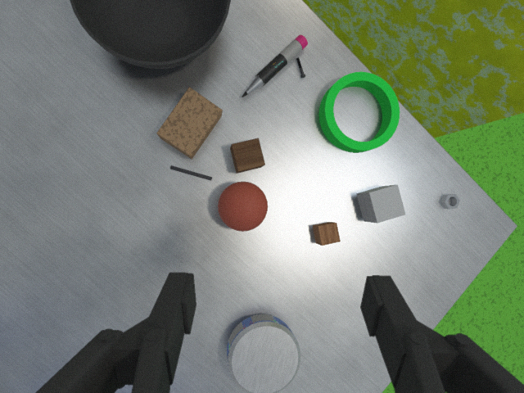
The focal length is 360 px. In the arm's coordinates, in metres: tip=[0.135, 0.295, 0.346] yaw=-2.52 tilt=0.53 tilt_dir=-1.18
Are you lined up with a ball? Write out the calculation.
Ball: at (242, 206)
Spot straight below the gripper: (232, 232)
Offset right in the image: about 0.006 m
Offset up in the image: about 0.033 m
Image right, in the arm's axes = (cos(yaw), sin(yaw)) = (cos(-2.52), sin(-2.52)) = (-0.813, -0.582)
Image up, in the arm's axes = (-sin(yaw), cos(yaw)) = (0.582, -0.813)
Move = offset right * image right + offset up * image up = 0.006 * (-0.813, -0.582) + 0.033 * (0.582, -0.813) = (0.014, -0.030) m
New position = tip + move = (0.135, 0.295) + (0.014, -0.030) = (0.149, 0.265) m
Distance to move = sqrt(0.014^2 + (-0.030)^2) = 0.033 m
Lined up (within 0.02 m)? 0.033 >= 0.02, so no
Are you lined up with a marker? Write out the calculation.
Marker: at (277, 64)
Spot straight below the gripper: (232, 232)
Offset right in the image: about 0.049 m
Offset up in the image: about 0.206 m
Image right, in the arm's axes = (cos(yaw), sin(yaw)) = (cos(-2.52), sin(-2.52)) = (-0.813, -0.582)
Image up, in the arm's axes = (-sin(yaw), cos(yaw)) = (0.582, -0.813)
Move = offset right * image right + offset up * image up = 0.049 * (-0.813, -0.582) + 0.206 * (0.582, -0.813) = (0.080, -0.196) m
New position = tip + move = (0.135, 0.295) + (0.080, -0.196) = (0.215, 0.099) m
Distance to move = sqrt(0.080^2 + (-0.196)^2) = 0.212 m
Lined up (within 0.02 m)? 0.212 >= 0.02, so no
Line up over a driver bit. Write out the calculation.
Driver bit: at (191, 173)
Spot straight below the gripper: (232, 232)
Offset right in the image: about -0.053 m
Offset up in the image: about 0.071 m
Image right, in the arm's axes = (cos(yaw), sin(yaw)) = (cos(-2.52), sin(-2.52)) = (-0.813, -0.582)
Image up, in the arm's axes = (-sin(yaw), cos(yaw)) = (0.582, -0.813)
Move = offset right * image right + offset up * image up = -0.053 * (-0.813, -0.582) + 0.071 * (0.582, -0.813) = (0.084, -0.027) m
New position = tip + move = (0.135, 0.295) + (0.084, -0.027) = (0.219, 0.268) m
Distance to move = sqrt(0.084^2 + (-0.027)^2) = 0.088 m
Lined up to begin with (within 0.02 m)? 0.088 >= 0.02, so no
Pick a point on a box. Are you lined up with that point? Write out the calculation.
Box: at (190, 123)
Spot straight below the gripper: (232, 232)
Offset right in the image: about -0.053 m
Offset up in the image: about 0.125 m
Image right, in the arm's axes = (cos(yaw), sin(yaw)) = (cos(-2.52), sin(-2.52)) = (-0.813, -0.582)
Image up, in the arm's axes = (-sin(yaw), cos(yaw)) = (0.582, -0.813)
Move = offset right * image right + offset up * image up = -0.053 * (-0.813, -0.582) + 0.125 * (0.582, -0.813) = (0.116, -0.071) m
New position = tip + move = (0.135, 0.295) + (0.116, -0.071) = (0.251, 0.224) m
Distance to move = sqrt(0.116^2 + (-0.071)^2) = 0.136 m
Lined up (within 0.02 m)? 0.136 >= 0.02, so no
